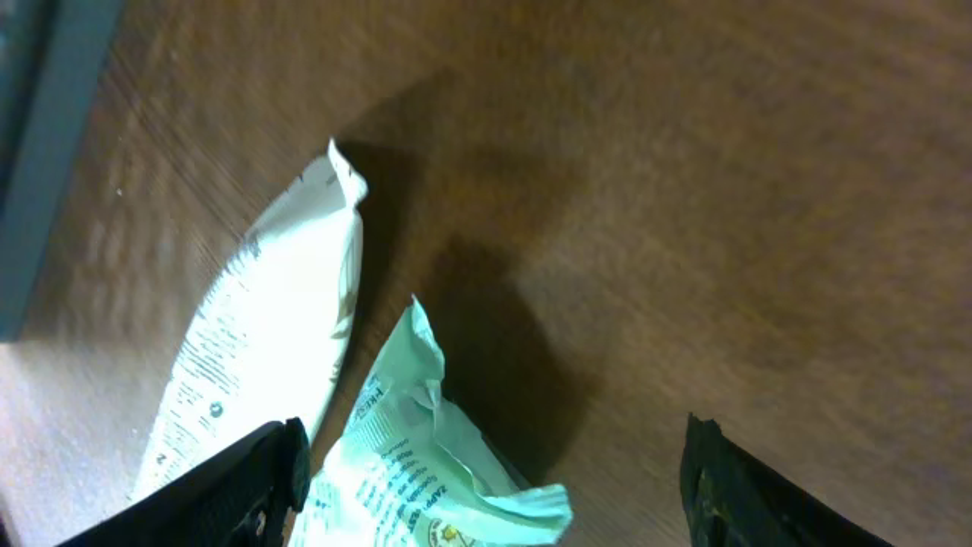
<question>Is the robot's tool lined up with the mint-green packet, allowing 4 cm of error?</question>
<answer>yes</answer>
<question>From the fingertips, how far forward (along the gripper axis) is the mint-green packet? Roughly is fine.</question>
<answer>1 cm</answer>
